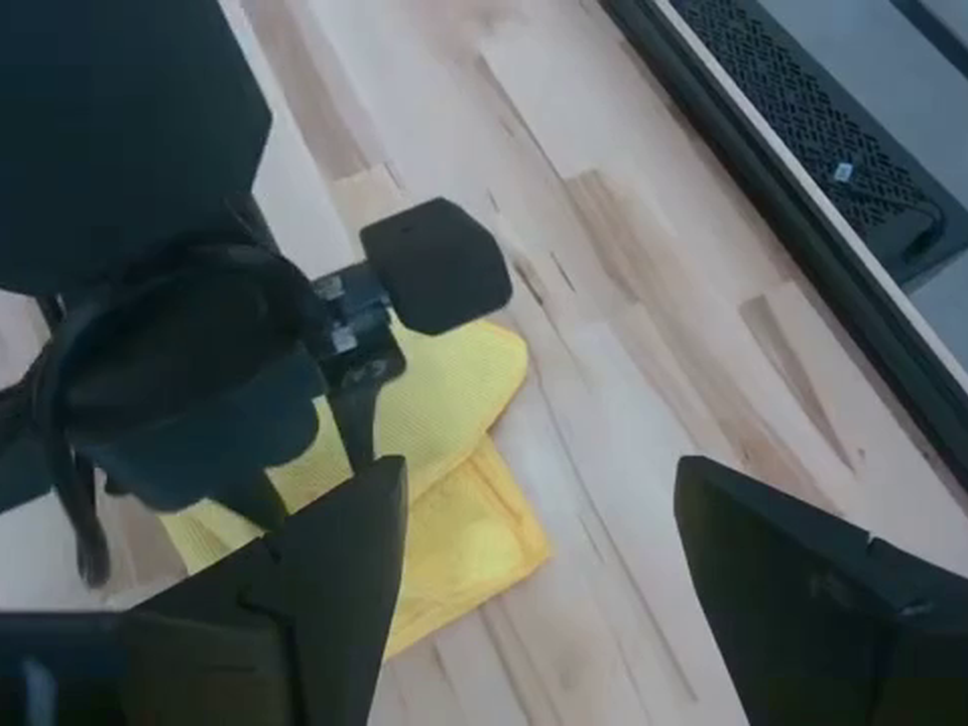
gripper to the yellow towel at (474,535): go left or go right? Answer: left
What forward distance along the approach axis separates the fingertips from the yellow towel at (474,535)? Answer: 169 mm
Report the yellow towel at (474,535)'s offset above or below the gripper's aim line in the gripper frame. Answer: down 129 mm
